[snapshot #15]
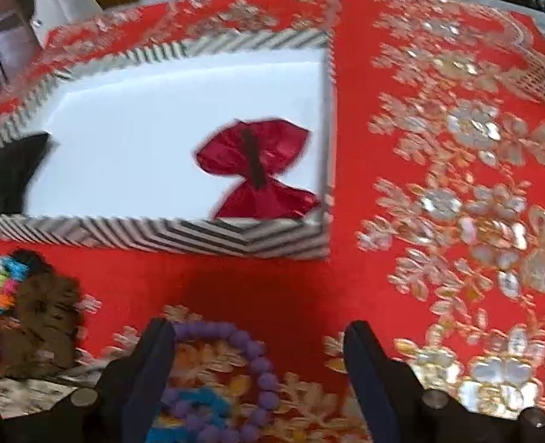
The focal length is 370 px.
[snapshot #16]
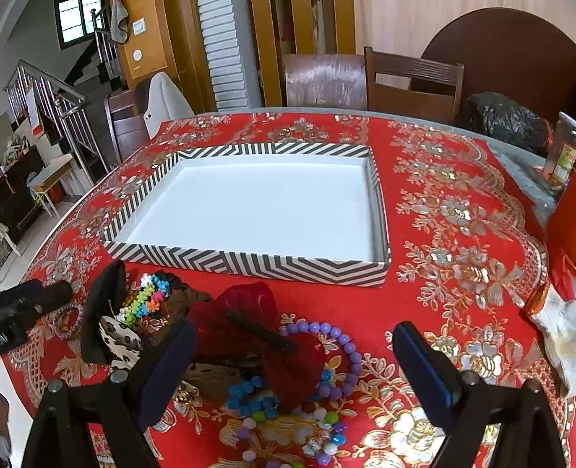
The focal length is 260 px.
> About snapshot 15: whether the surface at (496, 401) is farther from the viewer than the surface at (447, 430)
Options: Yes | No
Yes
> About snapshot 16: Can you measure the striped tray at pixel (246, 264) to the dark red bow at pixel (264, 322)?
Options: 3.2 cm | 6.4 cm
6.4 cm
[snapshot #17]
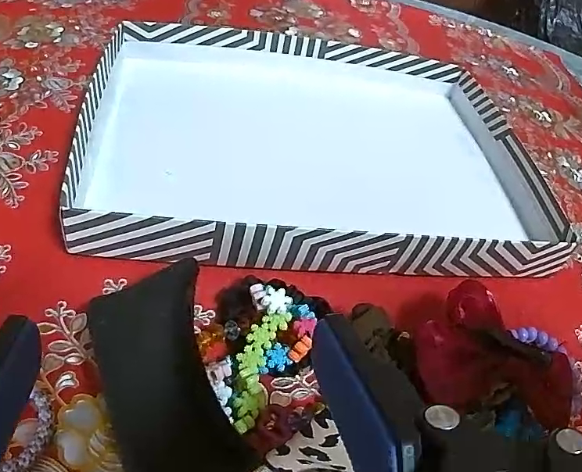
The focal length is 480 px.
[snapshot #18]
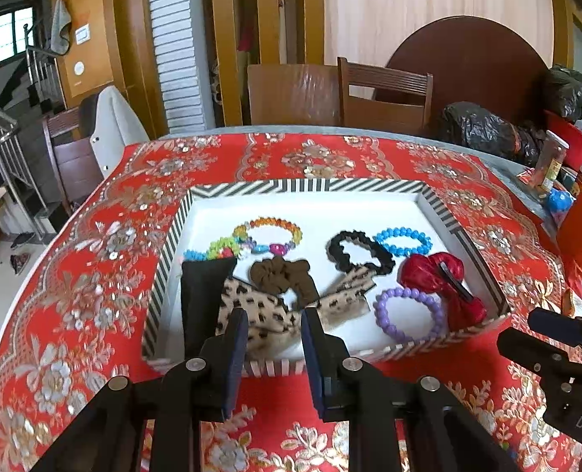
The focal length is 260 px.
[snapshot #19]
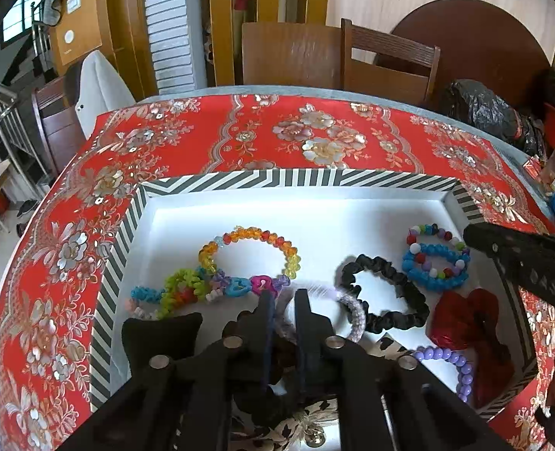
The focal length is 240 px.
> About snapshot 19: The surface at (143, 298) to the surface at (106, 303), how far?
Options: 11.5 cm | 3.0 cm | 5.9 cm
3.0 cm
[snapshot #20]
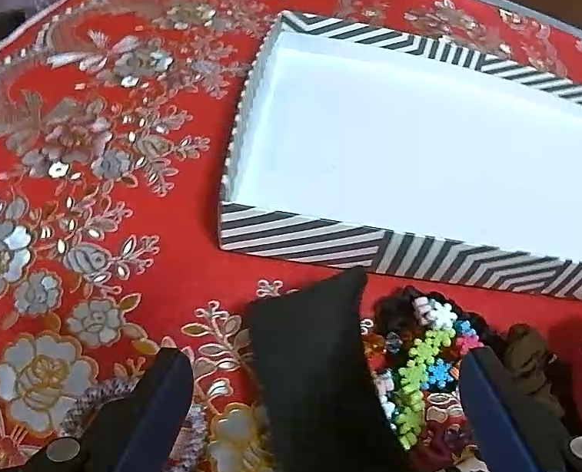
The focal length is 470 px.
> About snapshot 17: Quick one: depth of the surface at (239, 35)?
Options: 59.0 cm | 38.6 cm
38.6 cm
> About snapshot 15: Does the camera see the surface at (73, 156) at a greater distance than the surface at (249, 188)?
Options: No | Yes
Yes
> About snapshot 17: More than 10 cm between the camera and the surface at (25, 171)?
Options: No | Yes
Yes
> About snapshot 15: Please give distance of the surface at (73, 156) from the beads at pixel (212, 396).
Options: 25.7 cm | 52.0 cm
25.7 cm
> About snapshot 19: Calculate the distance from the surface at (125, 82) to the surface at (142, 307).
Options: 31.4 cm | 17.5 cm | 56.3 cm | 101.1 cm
101.1 cm
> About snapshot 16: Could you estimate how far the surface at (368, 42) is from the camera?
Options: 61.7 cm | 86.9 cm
86.9 cm
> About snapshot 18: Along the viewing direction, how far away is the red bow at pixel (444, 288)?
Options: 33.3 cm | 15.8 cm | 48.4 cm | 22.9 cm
22.9 cm
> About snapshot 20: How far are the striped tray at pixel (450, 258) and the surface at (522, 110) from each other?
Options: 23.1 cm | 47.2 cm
23.1 cm
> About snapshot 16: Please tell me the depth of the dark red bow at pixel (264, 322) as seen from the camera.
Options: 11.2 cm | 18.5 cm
18.5 cm
